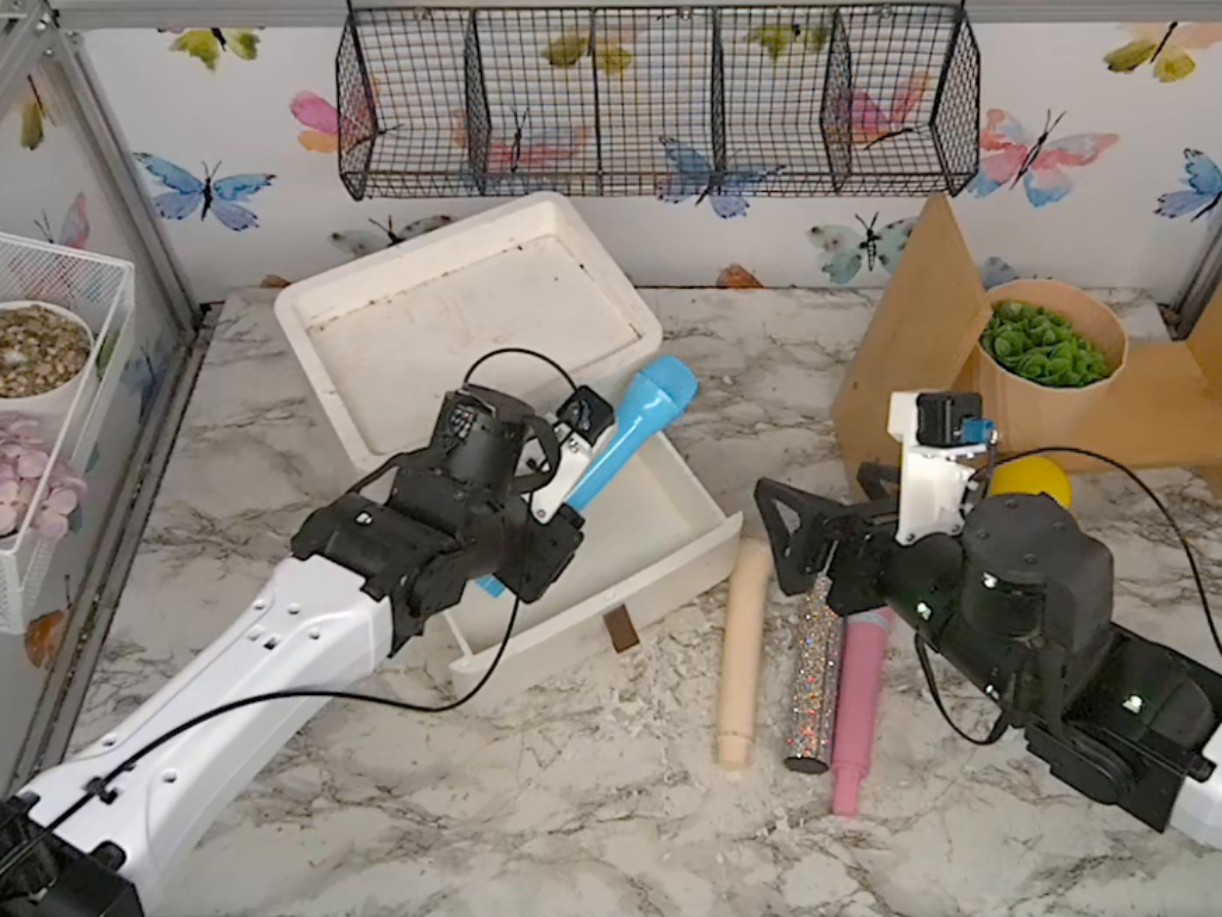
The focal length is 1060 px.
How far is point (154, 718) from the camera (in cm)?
47.2
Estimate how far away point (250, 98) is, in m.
1.04
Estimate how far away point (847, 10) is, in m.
0.94
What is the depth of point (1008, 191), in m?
1.16
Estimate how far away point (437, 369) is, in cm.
85.7
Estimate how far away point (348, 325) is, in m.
0.89
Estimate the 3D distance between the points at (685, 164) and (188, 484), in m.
0.62
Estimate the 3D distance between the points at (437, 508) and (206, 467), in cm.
57.6
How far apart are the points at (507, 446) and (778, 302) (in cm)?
67.1
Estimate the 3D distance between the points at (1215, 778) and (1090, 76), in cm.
76.5
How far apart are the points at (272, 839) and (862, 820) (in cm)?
48.2
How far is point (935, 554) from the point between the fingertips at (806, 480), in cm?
12.2
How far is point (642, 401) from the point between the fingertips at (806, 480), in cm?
15.8
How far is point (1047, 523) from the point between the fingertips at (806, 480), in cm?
20.7
